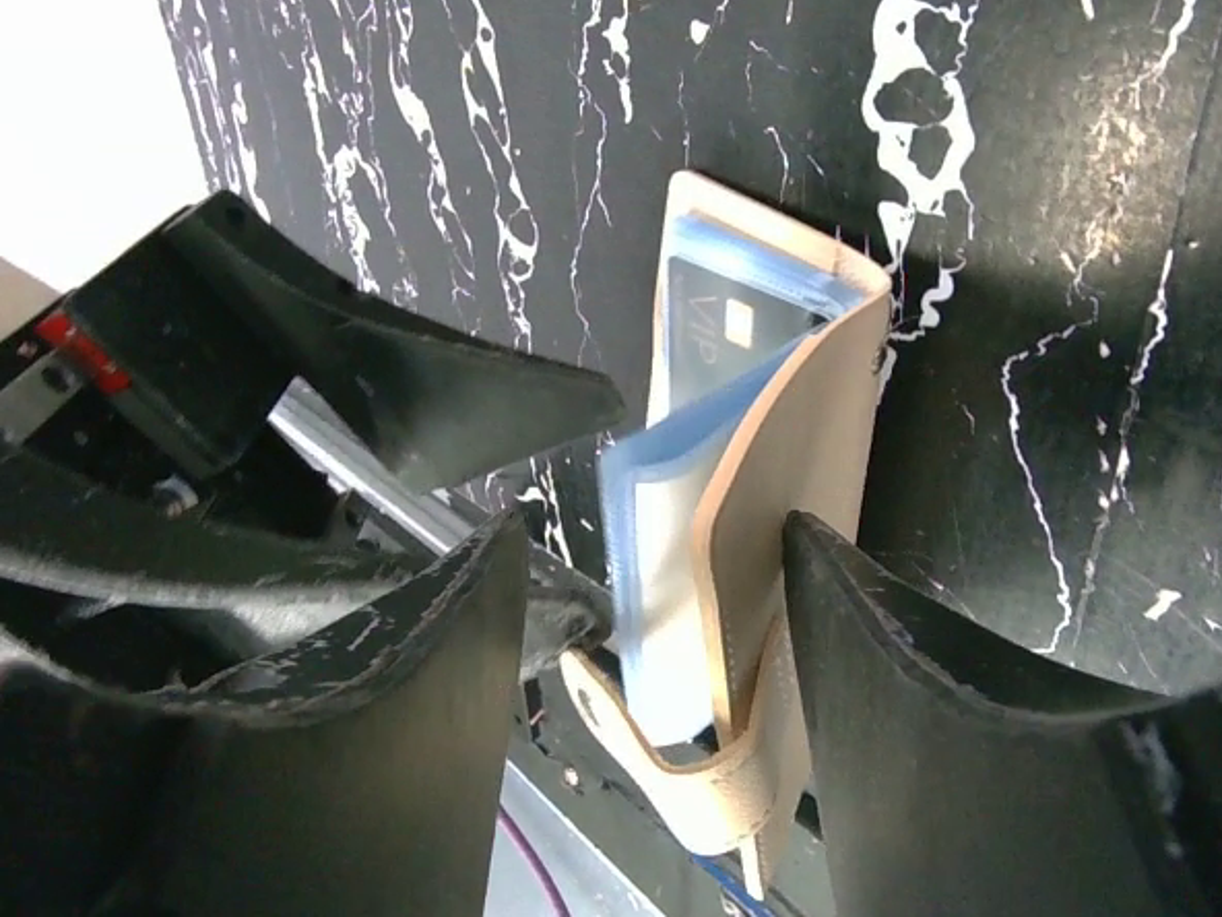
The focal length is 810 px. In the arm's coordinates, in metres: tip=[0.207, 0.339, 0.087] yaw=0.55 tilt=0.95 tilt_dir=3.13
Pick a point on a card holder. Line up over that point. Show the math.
Card holder: at (773, 317)
Where the gripper would land: (666, 532)
Offset right in the image ≈ -0.033 m (measured in the arm's xy plane; from this camera angle, the point appears right of the landing spot)
Offset up in the image ≈ 0.023 m
Image right, in the arm's axes = (cos(yaw), sin(yaw)) = (cos(0.55), sin(0.55)) = (0.853, 0.523)
Image up, in the arm's axes = (-sin(yaw), cos(yaw)) = (-0.523, 0.853)
Move = offset right · image right + offset up · image up = -0.033 · (0.853, 0.523) + 0.023 · (-0.523, 0.853) = (-0.040, 0.002) m
Target = tip + move = (0.207, 0.339) + (-0.040, 0.002) = (0.167, 0.341) m
Length of the move = √((-0.040)² + 0.002²) = 0.040 m
Lined up to begin with (within 0.02 m)? 0.040 ≥ 0.02, so no
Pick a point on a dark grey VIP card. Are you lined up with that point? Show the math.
Dark grey VIP card: at (727, 327)
Where the gripper would land: (666, 532)
Offset right in the image ≈ -0.049 m (measured in the arm's xy plane; from this camera angle, the point appears right of the landing spot)
Offset up in the image ≈ 0.016 m
Image right, in the arm's axes = (cos(yaw), sin(yaw)) = (cos(0.55), sin(0.55)) = (0.853, 0.523)
Image up, in the arm's axes = (-sin(yaw), cos(yaw)) = (-0.523, 0.853)
Move = offset right · image right + offset up · image up = -0.049 · (0.853, 0.523) + 0.016 · (-0.523, 0.853) = (-0.050, -0.012) m
Target = tip + move = (0.207, 0.339) + (-0.050, -0.012) = (0.157, 0.327) m
Length of the move = √((-0.050)² + (-0.012)²) = 0.051 m
Lined up (within 0.02 m)? 0.051 ≥ 0.02, so no
